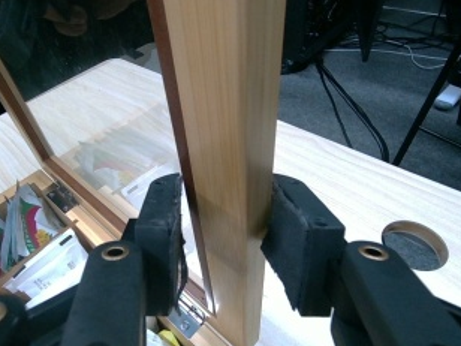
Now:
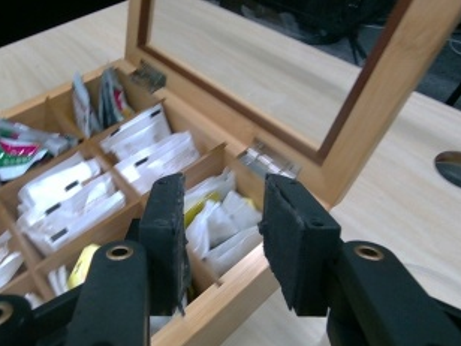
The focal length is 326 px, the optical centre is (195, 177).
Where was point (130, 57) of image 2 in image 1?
[45, 169]
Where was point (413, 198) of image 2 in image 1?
hidden
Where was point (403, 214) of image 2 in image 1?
hidden
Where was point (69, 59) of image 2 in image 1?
[9, 152]
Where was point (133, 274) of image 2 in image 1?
on the gripper
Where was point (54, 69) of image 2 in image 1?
out of view
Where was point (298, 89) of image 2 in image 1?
hidden
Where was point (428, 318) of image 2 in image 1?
on the gripper
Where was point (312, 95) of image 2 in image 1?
hidden
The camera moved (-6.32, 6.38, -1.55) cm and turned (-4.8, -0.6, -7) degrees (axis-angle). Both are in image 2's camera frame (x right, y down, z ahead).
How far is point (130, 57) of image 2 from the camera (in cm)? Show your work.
In image 1: (45, 169)
Lens distortion: small
Without the rotation = (45, 169) rotated by (4.8, 0.6, 7) degrees = (52, 124)
Shift in x = 52 − 130 = -78 px
Pixels from centre = 52 − 195 = -143 px
Depth = (focal length × move right − pixels from centre × move ahead) ÷ shift = (326 × (-6.32) − (-143) × (-1.55)) ÷ (-78) = (-2060.32 − 221.65) ÷ (-78) = -2281.97 ÷ (-78) = 29.3 cm
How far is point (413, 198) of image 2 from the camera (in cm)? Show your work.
In image 1: hidden, so can't triangulate
Estimated depth ≈ 28.0 cm
